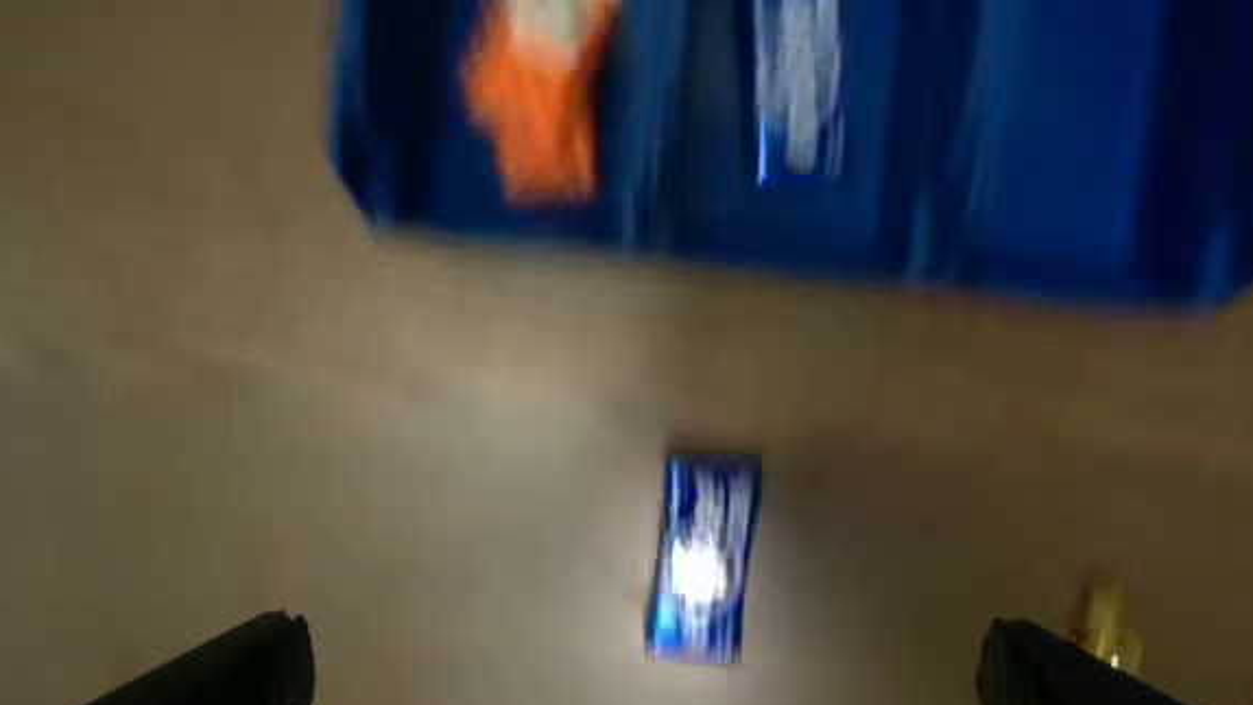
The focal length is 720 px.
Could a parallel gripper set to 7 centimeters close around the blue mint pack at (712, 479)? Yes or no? yes
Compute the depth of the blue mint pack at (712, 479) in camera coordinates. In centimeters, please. 27.2 centimeters
